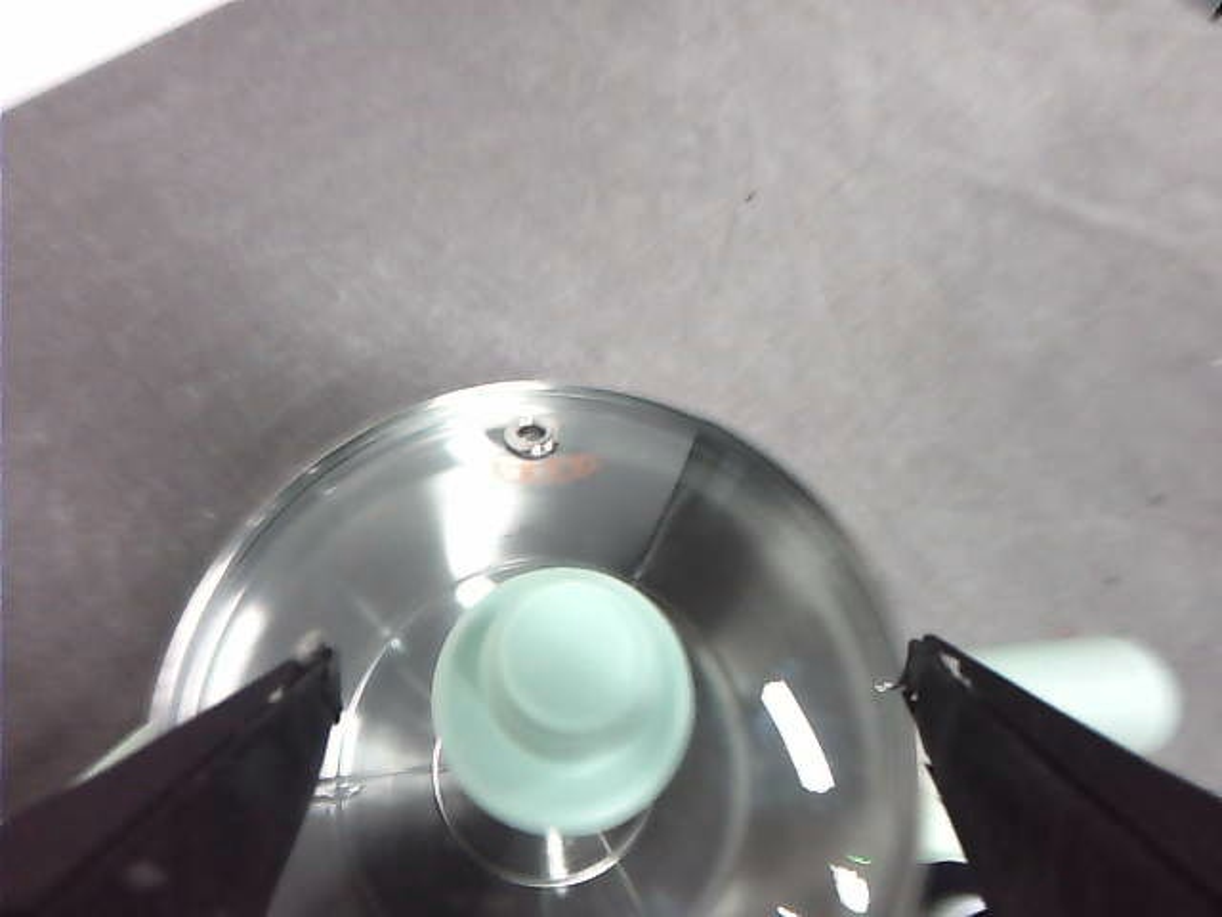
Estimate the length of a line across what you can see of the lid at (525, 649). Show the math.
Real size ≈ 15.5 cm
Edges: (168, 649), (892, 649)
Apparent size = 892 − 168 = 724 px
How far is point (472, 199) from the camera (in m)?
0.430
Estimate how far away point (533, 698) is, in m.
0.145
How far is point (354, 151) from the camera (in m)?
0.434
